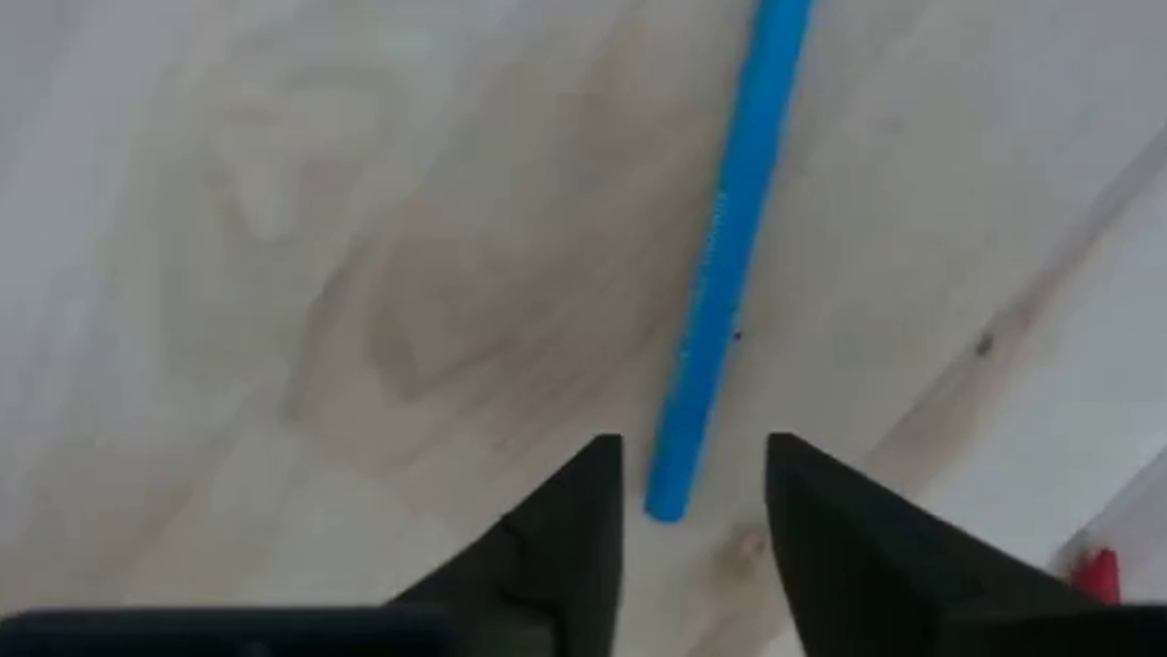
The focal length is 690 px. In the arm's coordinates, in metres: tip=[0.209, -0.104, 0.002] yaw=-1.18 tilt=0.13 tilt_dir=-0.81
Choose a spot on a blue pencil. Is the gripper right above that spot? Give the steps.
Blue pencil: at (779, 15)
Where the gripper would land: (686, 441)
Offset right in the picture ~ 0.013 m
Offset up in the picture ~ 0.067 m
Picture right, in the arm's axes = (cos(yaw), sin(yaw)) = (cos(-1.18), sin(-1.18)) = (0.381, -0.925)
Picture up, in the arm's axes = (-sin(yaw), cos(yaw)) = (0.925, 0.381)
Move = offset right * picture right + offset up * picture up = 0.013 * (0.381, -0.925) + 0.067 * (0.925, 0.381) = (0.067, 0.014) m
Target = tip + move = (0.209, -0.104) + (0.067, 0.014) = (0.276, -0.090) m
Distance to move = sqrt(0.067**2 + 0.014**2) = 0.068 m
Lined up (within 0.02 m)? 0.068 >= 0.02, so no
